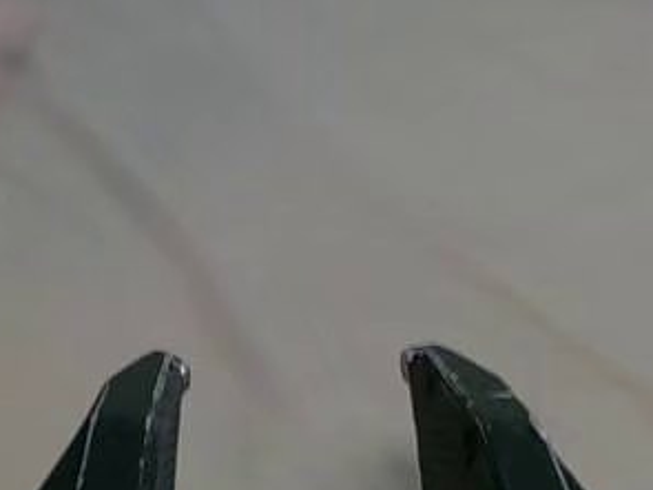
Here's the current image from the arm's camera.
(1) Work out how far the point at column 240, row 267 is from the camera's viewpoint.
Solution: 24.7 in
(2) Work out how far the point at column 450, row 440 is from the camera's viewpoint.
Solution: 3.8 in
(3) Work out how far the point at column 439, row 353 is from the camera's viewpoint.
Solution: 4.1 in
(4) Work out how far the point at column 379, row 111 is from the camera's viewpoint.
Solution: 31.6 in
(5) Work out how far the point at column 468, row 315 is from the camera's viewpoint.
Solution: 24.8 in
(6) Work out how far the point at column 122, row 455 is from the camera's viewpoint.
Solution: 3.3 in
